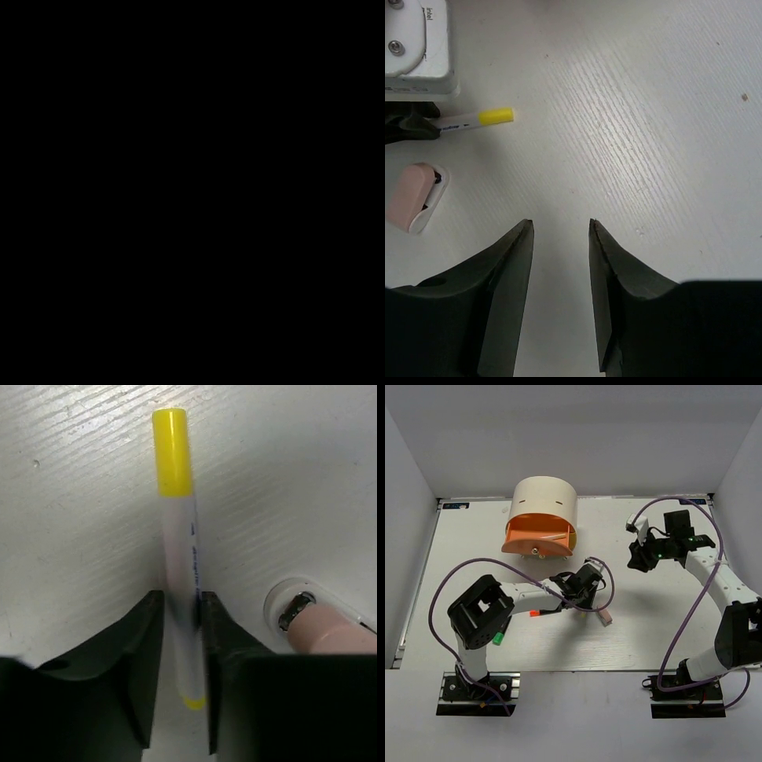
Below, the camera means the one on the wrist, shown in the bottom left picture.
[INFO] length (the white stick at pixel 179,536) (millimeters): 128
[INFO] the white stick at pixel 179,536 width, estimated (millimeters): 13
